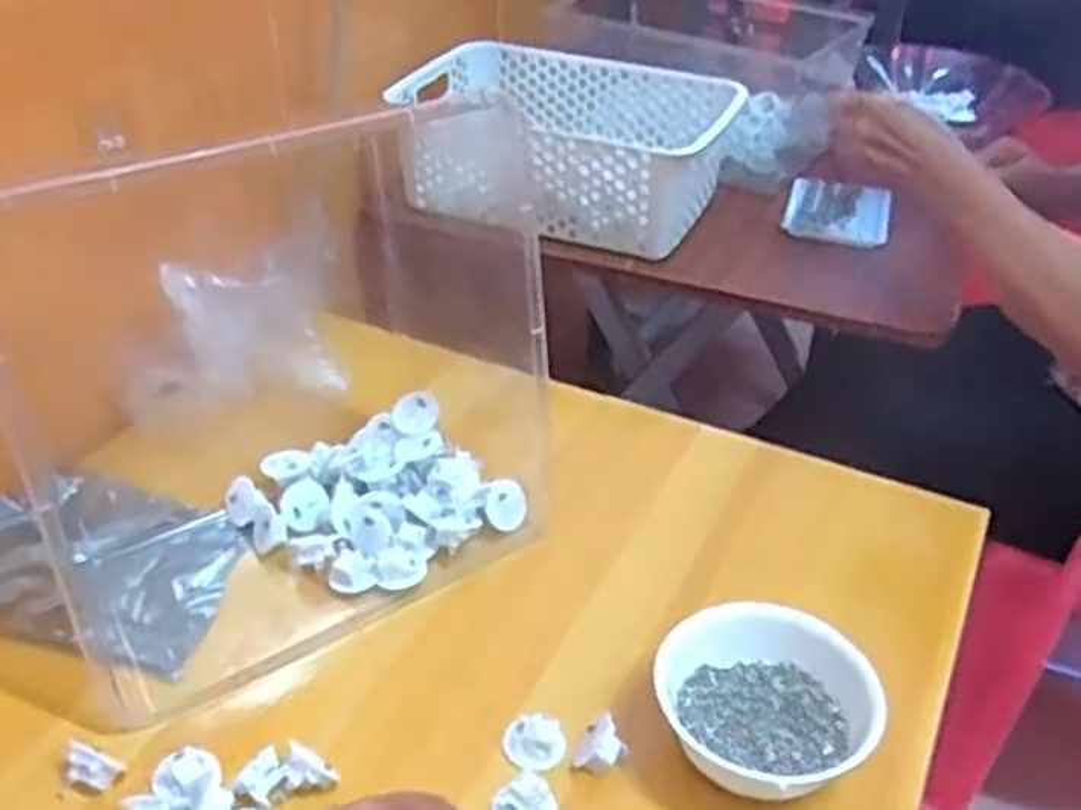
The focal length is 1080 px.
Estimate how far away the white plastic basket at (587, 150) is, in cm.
106.2
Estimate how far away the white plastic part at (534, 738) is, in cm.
58.3
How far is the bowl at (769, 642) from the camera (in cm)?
58.3
